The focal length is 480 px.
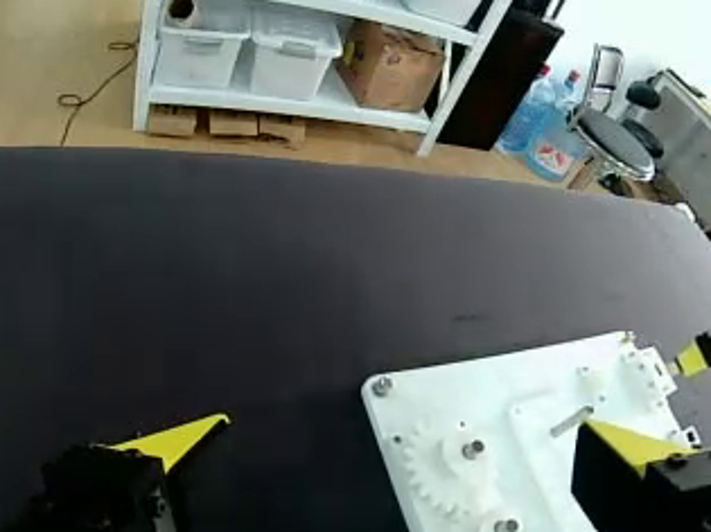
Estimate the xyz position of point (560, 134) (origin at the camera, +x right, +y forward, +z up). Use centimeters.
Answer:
(82.6, 175.0, 53.7)

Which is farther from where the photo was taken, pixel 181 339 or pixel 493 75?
pixel 493 75

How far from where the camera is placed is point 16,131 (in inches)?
44.53

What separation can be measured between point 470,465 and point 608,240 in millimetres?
413

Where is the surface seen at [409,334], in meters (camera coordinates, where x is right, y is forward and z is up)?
(0.040, 0.347, -0.051)

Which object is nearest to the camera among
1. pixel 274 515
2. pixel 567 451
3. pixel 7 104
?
pixel 274 515

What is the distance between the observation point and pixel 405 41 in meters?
1.480

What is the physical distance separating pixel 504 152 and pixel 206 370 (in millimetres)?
1937

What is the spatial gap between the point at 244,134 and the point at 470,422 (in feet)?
4.499

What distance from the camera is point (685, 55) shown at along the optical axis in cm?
213.1

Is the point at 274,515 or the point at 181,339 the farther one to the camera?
the point at 181,339

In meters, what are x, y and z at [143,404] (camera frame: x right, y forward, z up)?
(-0.122, 0.245, -0.079)

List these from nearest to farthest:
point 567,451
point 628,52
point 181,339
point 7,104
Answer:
point 181,339 → point 567,451 → point 7,104 → point 628,52

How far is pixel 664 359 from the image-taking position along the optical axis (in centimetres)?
43.8

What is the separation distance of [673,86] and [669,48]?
265mm

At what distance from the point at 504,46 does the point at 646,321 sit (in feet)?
4.528

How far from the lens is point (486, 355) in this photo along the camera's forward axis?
36.0 centimetres

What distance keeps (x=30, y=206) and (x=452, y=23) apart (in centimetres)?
144.0

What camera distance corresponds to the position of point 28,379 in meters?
0.222

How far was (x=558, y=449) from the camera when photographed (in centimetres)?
30.6

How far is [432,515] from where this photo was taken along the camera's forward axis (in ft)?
0.830

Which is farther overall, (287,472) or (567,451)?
(567,451)

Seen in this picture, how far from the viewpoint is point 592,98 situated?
4.704 feet
